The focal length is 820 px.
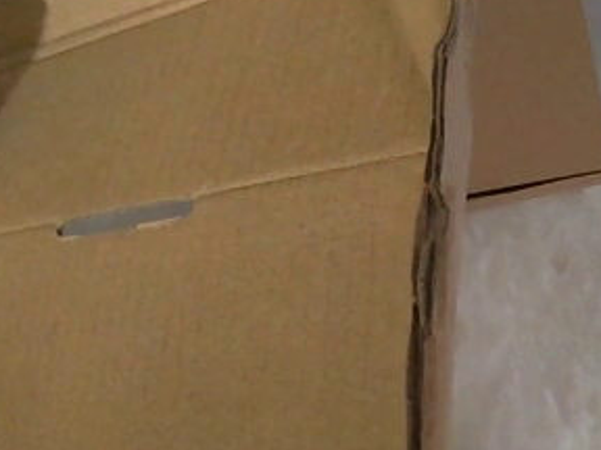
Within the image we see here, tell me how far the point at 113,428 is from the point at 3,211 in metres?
0.063

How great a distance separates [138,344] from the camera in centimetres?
15.7

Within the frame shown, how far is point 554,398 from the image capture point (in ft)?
1.268

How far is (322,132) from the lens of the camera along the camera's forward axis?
15.0 cm

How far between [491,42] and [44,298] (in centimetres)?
20.1

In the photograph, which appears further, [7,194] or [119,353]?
[7,194]

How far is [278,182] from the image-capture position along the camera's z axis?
151 millimetres

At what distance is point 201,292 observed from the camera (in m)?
0.153

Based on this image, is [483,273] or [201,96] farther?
[483,273]

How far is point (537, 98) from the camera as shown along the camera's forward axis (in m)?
0.326

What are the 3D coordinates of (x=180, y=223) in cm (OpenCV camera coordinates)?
(-2.2, 0.0, 16.1)

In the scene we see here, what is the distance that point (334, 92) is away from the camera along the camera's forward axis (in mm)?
151

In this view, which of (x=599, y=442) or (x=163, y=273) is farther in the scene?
(x=599, y=442)

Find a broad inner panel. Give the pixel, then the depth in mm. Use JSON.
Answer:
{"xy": [153, 444], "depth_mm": 148}

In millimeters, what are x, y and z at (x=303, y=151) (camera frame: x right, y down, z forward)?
(1, -13, 150)

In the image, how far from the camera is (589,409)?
1.334 feet

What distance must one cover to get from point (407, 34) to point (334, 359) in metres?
0.057
